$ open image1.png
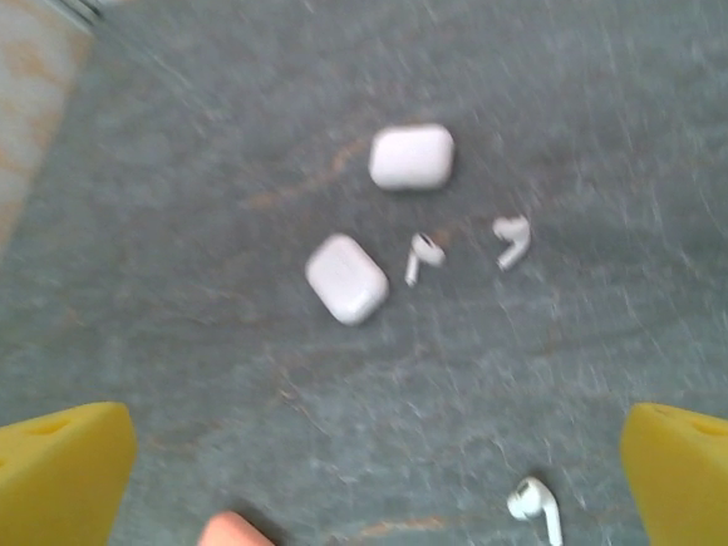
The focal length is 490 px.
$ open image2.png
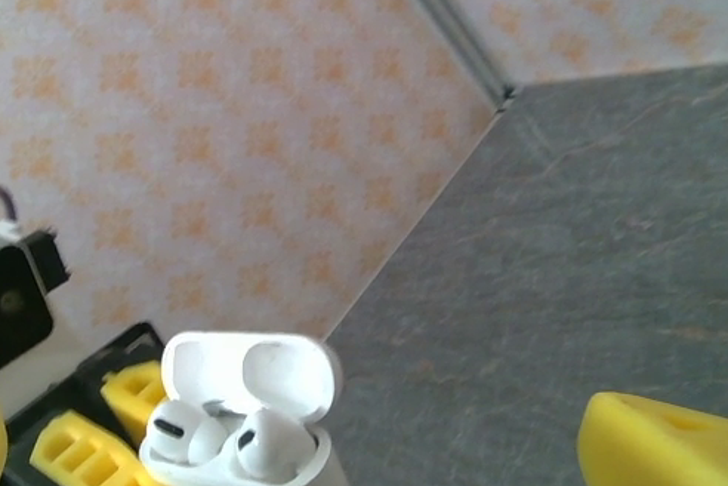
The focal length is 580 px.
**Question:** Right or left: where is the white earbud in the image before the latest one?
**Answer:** right

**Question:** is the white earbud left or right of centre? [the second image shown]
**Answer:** left

